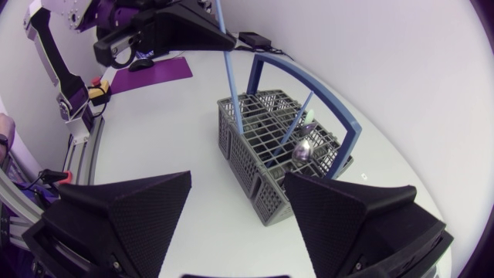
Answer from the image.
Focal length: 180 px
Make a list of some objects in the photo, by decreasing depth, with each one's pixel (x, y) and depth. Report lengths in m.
black box: [255, 40], 0.933 m
purple mouse pad: [177, 68], 0.683 m
black computer mouse: [140, 64], 0.648 m
metal spoon: [306, 130], 0.257 m
gray cutlery basket: [256, 157], 0.227 m
metal spoon: [302, 152], 0.216 m

